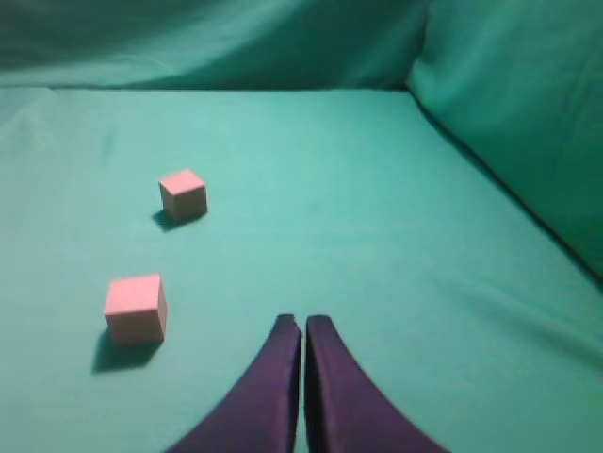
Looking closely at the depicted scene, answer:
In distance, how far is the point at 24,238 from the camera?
381 mm

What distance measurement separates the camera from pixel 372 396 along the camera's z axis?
79 mm

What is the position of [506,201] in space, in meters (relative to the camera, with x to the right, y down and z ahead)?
(0.186, -0.007, 0.427)

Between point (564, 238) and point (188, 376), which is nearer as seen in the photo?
point (188, 376)

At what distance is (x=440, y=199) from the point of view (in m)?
0.43

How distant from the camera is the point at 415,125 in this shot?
57.4 centimetres

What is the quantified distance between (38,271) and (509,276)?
1.145 feet

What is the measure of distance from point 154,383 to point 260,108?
0.42m

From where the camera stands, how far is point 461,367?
0.28 m

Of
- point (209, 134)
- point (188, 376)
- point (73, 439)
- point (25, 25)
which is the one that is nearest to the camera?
point (73, 439)

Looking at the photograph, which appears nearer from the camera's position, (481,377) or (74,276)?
(481,377)

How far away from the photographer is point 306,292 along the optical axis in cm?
32.9

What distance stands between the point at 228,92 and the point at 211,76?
3.9 cm

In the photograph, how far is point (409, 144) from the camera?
0.53 m

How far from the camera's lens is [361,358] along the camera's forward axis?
282 millimetres

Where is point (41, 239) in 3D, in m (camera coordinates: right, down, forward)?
(-0.213, 0.024, 0.380)

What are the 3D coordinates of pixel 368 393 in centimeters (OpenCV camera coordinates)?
(1.1, 3.2, 8.0)

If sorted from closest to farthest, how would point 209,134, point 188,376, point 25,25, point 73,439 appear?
point 73,439, point 188,376, point 209,134, point 25,25

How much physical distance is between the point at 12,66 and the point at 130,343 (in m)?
0.60

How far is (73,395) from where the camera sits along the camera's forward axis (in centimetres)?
26.1

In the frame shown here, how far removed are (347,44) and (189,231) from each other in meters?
0.41

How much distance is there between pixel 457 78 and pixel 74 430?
1.594ft

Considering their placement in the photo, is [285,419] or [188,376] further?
[188,376]
